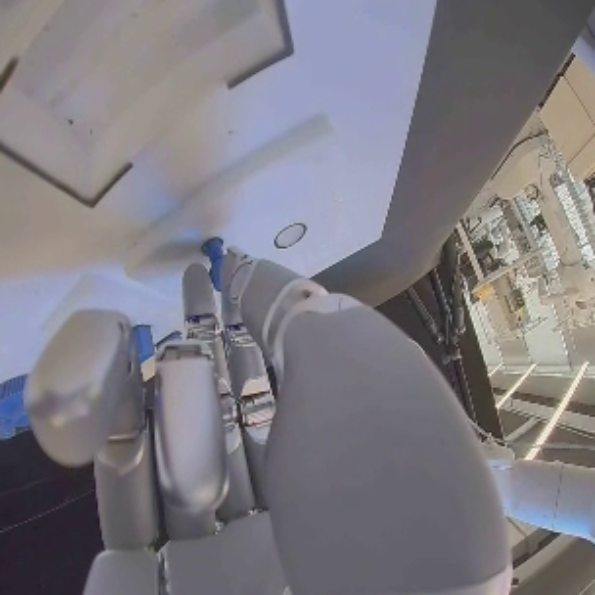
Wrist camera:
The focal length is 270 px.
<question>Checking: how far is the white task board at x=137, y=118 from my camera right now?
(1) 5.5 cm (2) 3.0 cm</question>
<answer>(1)</answer>
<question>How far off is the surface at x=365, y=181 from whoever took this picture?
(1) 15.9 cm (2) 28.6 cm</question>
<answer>(1)</answer>
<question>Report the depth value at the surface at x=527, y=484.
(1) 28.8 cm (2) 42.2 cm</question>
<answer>(1)</answer>
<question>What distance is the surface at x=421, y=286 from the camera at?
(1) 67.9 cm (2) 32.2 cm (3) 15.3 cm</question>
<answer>(1)</answer>
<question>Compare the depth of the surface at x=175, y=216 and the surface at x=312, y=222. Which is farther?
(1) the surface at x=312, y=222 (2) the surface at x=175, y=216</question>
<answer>(1)</answer>
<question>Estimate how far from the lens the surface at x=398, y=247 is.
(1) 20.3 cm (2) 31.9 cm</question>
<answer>(2)</answer>
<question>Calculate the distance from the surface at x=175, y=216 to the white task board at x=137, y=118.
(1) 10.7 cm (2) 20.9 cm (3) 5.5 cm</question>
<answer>(3)</answer>
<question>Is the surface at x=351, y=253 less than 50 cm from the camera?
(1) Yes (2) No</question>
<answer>(1)</answer>
